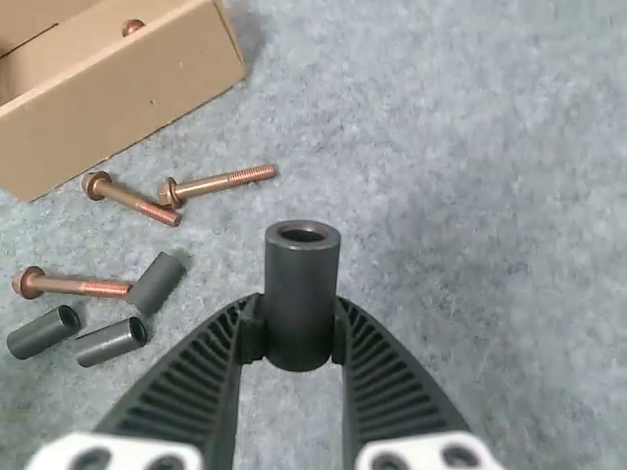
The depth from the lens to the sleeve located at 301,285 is 115 millimetres.
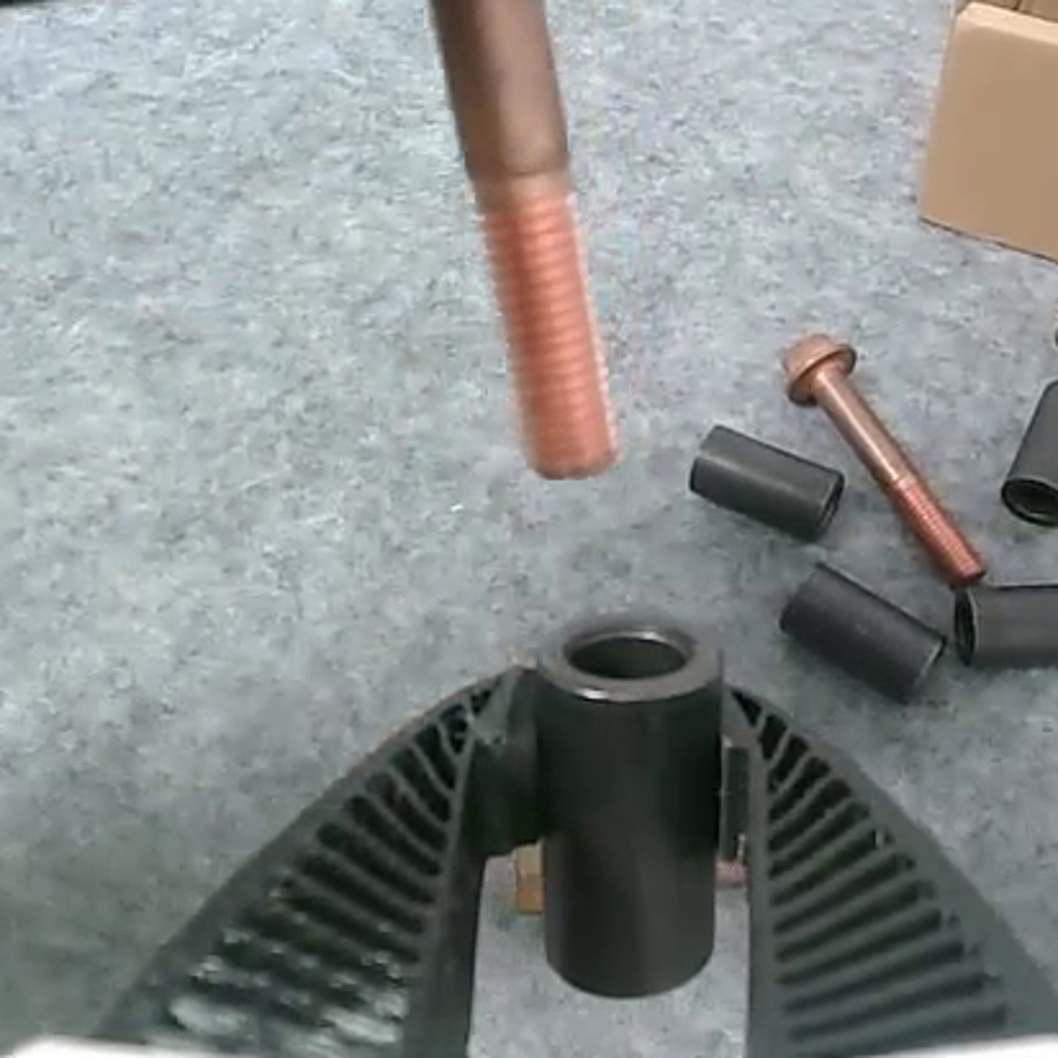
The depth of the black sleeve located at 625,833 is 123 millimetres.
